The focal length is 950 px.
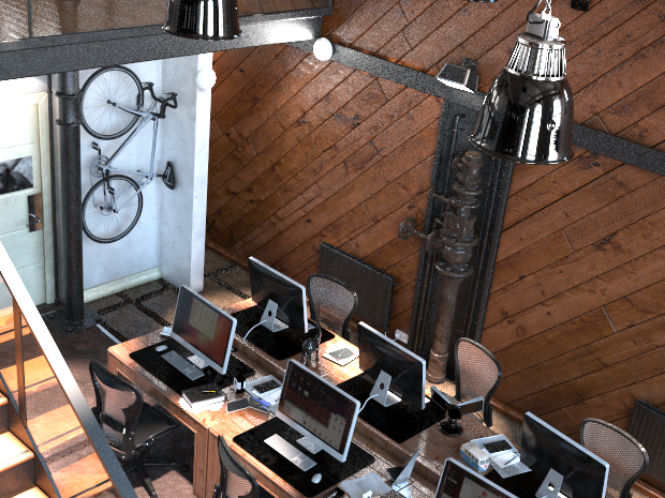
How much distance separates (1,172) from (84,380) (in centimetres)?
210

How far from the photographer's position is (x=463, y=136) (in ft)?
28.3

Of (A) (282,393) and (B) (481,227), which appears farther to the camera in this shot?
(B) (481,227)

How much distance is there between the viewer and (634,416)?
25.7ft

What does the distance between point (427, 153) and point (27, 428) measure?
4.69 m

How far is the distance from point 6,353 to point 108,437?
7.03 feet

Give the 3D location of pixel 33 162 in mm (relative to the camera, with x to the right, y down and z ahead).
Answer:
(-2851, -829, 9213)

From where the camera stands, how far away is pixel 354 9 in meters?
8.98

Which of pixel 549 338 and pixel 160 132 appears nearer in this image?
pixel 549 338

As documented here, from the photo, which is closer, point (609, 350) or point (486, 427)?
point (486, 427)

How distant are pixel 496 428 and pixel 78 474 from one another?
4.60 m

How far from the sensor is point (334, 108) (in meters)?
9.49

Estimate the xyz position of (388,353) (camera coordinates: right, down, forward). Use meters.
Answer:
(0.44, 0.82, 7.38)

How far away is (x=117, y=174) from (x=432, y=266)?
3352mm

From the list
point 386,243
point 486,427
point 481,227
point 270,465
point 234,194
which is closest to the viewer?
point 270,465

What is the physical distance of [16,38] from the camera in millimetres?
6955

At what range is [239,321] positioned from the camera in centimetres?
851

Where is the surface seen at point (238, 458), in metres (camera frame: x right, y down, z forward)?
(-0.68, 1.52, 6.89)

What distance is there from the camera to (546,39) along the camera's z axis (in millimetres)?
3832

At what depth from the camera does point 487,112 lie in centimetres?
398

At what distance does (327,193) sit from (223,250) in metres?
1.97

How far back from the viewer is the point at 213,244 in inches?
448

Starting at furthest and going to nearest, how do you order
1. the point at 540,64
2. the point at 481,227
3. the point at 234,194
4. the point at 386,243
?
1. the point at 234,194
2. the point at 386,243
3. the point at 481,227
4. the point at 540,64
